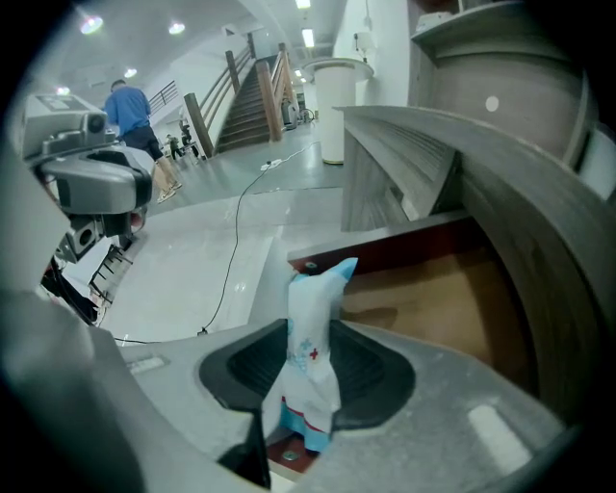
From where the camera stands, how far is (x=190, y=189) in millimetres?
1257

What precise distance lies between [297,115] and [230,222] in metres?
3.556

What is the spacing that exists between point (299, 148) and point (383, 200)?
130.4cm

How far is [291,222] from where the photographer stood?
1082mm

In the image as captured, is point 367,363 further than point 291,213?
No

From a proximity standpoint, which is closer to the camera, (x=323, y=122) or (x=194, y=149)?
(x=323, y=122)

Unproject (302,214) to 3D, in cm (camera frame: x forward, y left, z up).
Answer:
(102.1, 4.2, 23.6)

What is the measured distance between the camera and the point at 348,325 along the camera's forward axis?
0.304 ft

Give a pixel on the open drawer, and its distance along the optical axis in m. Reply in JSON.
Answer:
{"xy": [439, 299], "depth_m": 0.104}

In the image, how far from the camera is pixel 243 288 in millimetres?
820

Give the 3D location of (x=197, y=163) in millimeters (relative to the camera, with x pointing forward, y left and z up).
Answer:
(2091, 2059, 1565)

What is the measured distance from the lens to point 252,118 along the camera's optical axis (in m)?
2.125

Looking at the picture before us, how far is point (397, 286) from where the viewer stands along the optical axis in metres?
0.133

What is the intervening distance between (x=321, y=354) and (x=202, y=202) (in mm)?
1316

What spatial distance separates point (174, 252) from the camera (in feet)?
3.568

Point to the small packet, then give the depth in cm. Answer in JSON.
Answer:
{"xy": [315, 290], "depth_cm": 10.4}

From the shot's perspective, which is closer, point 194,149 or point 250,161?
point 250,161

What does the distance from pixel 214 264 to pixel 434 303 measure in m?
1.174

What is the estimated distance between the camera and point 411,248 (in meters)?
0.114
